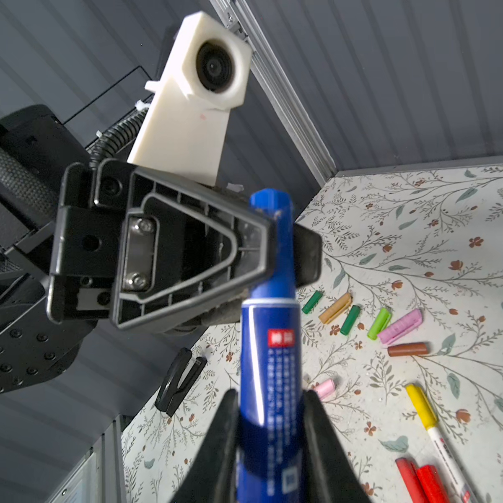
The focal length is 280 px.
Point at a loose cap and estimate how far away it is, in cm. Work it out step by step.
Position in the image: (401, 326)
Opposite edges: (381, 341), (422, 314)
Size in pixels = sqrt((422 - 381)^2 + (341 - 314)^2) = 49 px
Actual size ≈ 5.7 cm
Depth = focal length * actual size / size in pixels = 280 * 5.7 / 49 = 32.6 cm
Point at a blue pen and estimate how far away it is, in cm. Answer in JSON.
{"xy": [268, 348], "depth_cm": 7.5}
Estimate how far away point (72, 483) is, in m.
0.535
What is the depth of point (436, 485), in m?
0.227
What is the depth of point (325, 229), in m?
0.591
